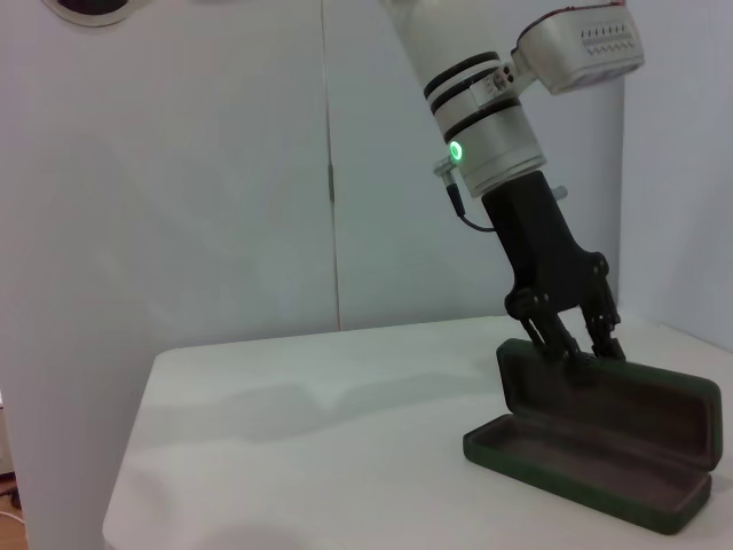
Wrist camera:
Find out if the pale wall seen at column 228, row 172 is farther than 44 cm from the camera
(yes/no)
yes
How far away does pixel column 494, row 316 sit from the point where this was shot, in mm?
889 mm
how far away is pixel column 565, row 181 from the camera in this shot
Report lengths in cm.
88.9 cm
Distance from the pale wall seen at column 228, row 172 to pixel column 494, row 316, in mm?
376 mm
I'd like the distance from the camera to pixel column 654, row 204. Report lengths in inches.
32.8 in
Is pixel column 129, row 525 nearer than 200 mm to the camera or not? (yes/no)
no
